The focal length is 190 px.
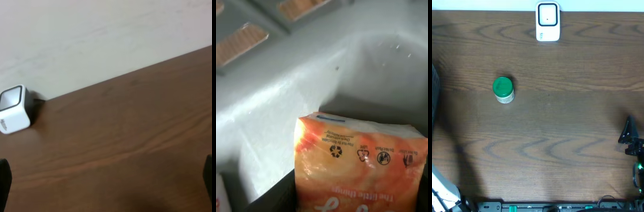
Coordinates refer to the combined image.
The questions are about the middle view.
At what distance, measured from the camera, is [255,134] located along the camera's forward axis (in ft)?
0.349

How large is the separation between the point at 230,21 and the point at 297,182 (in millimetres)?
58

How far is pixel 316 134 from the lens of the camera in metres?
0.065

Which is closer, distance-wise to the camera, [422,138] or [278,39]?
[422,138]

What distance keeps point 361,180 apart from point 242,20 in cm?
6.7

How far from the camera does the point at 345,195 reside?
0.061 m

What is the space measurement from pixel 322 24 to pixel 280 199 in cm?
7.4

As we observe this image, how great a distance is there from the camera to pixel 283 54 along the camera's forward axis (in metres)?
0.097

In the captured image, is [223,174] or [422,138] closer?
[422,138]

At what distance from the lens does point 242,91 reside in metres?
0.105

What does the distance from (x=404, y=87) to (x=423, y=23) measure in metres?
0.031

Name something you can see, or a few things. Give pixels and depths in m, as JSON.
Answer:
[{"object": "orange packet", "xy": [360, 165], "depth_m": 0.061}]

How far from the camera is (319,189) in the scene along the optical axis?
0.064 metres

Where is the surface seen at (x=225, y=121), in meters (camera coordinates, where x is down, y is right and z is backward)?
(0.008, -0.050, -0.110)

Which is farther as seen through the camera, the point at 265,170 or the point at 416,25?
the point at 265,170

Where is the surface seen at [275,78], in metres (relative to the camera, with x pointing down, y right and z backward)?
(-0.014, -0.022, -0.101)

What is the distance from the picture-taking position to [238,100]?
10.6cm

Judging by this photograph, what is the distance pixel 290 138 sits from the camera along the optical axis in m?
0.102
